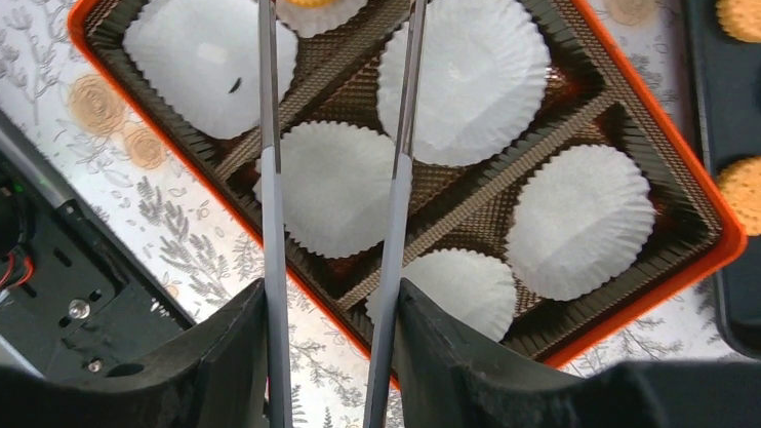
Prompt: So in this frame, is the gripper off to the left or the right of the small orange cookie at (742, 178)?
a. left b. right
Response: a. left

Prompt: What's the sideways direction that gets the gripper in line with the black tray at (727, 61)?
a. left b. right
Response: b. right

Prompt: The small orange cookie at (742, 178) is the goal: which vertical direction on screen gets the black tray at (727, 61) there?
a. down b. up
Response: a. down

